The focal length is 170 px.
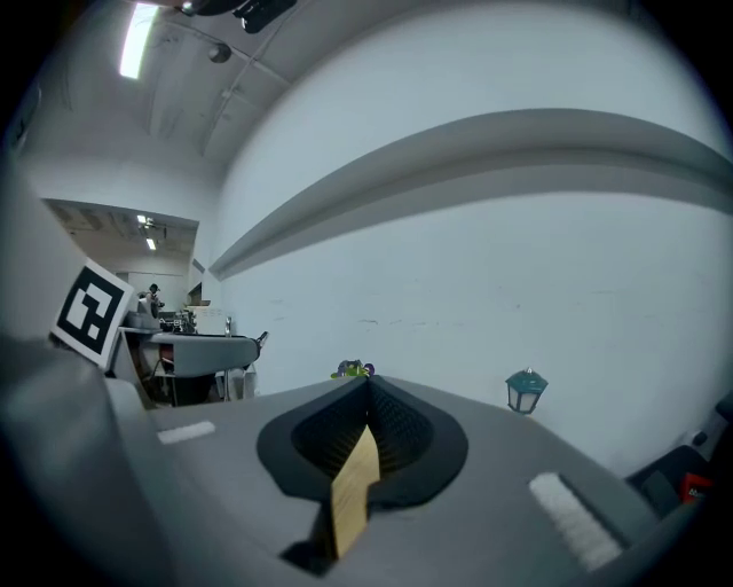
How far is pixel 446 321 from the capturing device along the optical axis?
448 millimetres

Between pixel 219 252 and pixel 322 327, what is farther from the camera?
pixel 219 252

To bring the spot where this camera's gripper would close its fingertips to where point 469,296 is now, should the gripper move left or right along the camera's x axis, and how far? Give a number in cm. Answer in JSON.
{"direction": "right", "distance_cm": 27.1}

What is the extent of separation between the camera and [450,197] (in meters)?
0.442

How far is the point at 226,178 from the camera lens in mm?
1609

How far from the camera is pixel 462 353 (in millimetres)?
419

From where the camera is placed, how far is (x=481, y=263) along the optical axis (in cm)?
40.2

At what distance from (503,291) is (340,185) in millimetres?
604

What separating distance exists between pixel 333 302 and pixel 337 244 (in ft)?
0.749

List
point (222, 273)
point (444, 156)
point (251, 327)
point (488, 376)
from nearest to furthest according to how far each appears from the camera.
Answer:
point (488, 376)
point (444, 156)
point (251, 327)
point (222, 273)

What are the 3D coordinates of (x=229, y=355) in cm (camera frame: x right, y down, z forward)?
(-12.6, 6.0, 12.6)

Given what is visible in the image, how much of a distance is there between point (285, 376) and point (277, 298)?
1.462ft

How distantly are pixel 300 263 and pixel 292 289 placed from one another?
14.2cm

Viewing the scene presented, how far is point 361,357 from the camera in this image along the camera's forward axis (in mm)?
594

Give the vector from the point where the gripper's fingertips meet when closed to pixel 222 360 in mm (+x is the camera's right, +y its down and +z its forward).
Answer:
(-123, 10, 14)

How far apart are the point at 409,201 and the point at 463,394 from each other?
1.980 ft

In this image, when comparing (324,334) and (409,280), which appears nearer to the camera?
(409,280)

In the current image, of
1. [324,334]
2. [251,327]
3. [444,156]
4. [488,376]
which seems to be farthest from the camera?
[251,327]

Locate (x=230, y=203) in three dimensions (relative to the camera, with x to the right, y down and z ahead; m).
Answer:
(-1.243, -0.778, 1.219)

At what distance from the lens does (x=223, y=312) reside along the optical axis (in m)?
1.210

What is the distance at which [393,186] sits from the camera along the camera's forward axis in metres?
0.542

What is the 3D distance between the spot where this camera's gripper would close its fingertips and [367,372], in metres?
0.349

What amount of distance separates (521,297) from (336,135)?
77.2cm

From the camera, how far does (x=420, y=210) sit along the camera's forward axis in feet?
1.613

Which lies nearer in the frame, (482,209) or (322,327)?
(482,209)

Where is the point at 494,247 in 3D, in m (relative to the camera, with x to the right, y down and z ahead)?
(0.324, -0.111, 0.384)

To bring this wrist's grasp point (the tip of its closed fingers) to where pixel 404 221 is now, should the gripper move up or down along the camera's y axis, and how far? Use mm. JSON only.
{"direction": "up", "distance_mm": 268}
